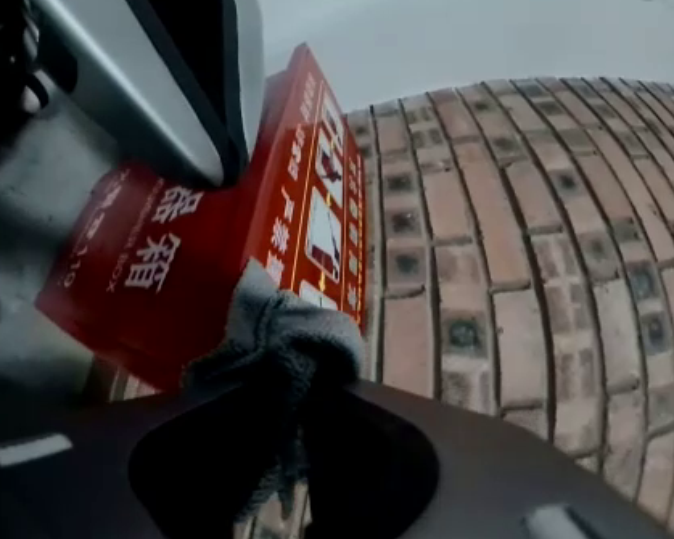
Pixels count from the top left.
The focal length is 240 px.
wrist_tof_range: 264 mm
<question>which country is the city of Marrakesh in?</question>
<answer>Marrakesh is in Morocco.</answer>
<question>Figure out the depth difference between the box at (168, 250) and the closer bunched grey cloth at (280, 330)
Tell me briefly.</question>
<answer>Just about 0.042 m.</answer>
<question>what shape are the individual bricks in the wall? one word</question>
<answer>Rectangular</answer>
<question>How long would a straight line from point (203, 116) to point (327, 301) be? Tell me briefly.</question>
<answer>Close to 0.149 m.</answer>
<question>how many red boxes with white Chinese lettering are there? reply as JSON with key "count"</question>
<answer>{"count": 1}</answer>
<question>Please compute the straight-line distance between point (110, 245) and the bunched grey cloth at (280, 330). Tell me briefly.</question>
<answer>roughly 0.242 m</answer>
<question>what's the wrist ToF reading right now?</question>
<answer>264 mm</answer>
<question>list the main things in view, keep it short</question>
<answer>red box, grey cloth, brick surface, dark gripper parts</answer>
<question>How far apart, point to point, are the box at (168, 250) and point (319, 230)? Tell me briefly.</question>
<answer>I'd say 0.113 m.</answer>
